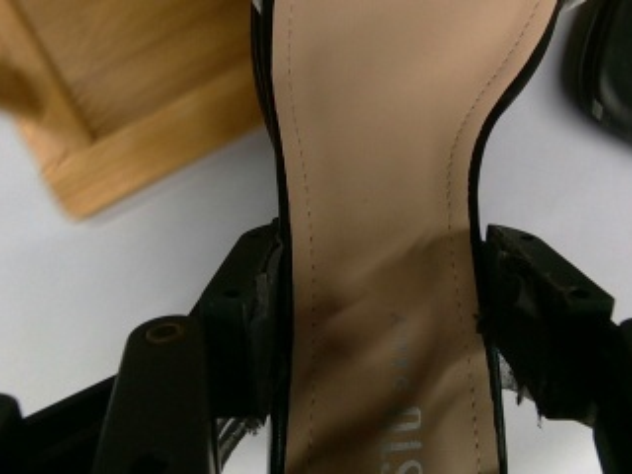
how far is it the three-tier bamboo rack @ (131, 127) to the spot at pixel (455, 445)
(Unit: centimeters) About 14.0 cm, straight-line.
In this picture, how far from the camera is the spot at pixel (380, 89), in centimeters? It's 9.5 cm away.
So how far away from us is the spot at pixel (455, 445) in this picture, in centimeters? 8.7 cm from the camera.
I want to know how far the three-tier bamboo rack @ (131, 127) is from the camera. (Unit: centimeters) Roughly 15.4 cm.
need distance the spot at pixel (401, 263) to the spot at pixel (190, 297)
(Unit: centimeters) Roughly 10.2 cm.
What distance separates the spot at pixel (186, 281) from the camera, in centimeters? Roughly 16.8 cm.
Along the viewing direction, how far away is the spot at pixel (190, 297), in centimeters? About 16.9 cm.
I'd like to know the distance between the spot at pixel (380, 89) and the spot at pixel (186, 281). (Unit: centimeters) Close to 10.9 cm.
